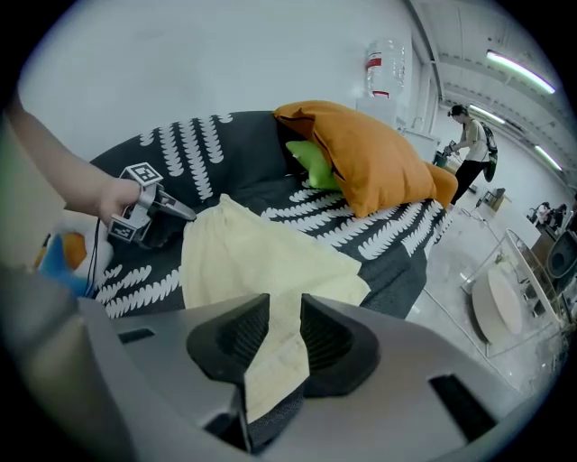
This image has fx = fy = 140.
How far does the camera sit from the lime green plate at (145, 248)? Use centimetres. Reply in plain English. I can't answer that: there isn't a lime green plate in the photo.
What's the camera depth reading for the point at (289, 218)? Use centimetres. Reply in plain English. The camera is separated from the point at (289, 218) by 31.9 cm.
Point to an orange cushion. (370, 167)
